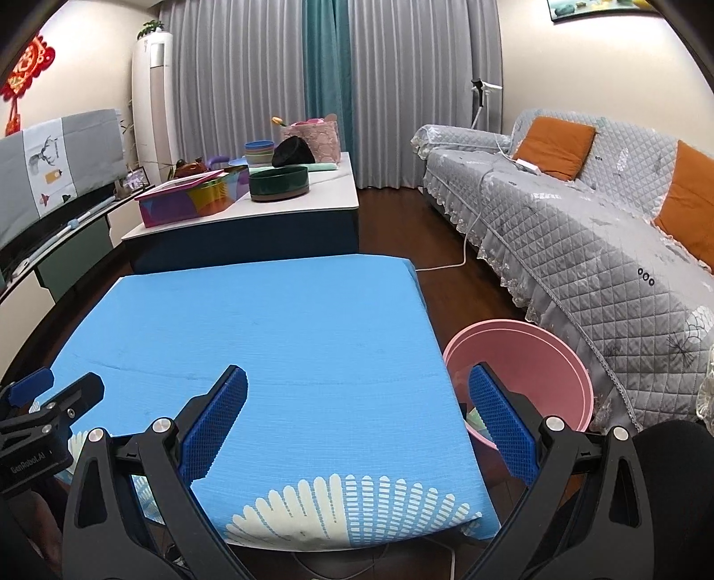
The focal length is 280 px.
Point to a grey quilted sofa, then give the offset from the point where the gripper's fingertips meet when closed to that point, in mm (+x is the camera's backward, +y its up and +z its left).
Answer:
(580, 232), offset (-344, 178, -522)

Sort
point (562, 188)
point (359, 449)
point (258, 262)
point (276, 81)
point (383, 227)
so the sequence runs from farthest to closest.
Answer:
1. point (276, 81)
2. point (383, 227)
3. point (562, 188)
4. point (258, 262)
5. point (359, 449)

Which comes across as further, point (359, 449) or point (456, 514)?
point (359, 449)

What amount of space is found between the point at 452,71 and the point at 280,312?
2461mm

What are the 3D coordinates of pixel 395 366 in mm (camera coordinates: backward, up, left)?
(-310, -86, -44)

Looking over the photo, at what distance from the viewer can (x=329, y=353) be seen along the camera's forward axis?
330 mm

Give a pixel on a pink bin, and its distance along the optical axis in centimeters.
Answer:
[526, 362], 40.7 centimeters

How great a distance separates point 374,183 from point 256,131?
1.12 meters

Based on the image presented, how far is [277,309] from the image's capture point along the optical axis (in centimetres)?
40.4

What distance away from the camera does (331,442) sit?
0.23 metres

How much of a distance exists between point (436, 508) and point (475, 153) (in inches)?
72.15

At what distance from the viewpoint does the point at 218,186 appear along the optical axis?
50.2 centimetres

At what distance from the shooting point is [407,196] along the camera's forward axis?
2043 millimetres

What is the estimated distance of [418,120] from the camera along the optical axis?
1.91 meters

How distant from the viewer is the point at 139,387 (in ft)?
0.88

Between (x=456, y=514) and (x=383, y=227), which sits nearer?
(x=456, y=514)

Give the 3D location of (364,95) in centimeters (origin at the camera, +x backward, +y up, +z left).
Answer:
(-178.4, 158.7, -6.2)

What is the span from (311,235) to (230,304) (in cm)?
20.1

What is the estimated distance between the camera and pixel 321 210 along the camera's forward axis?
492mm
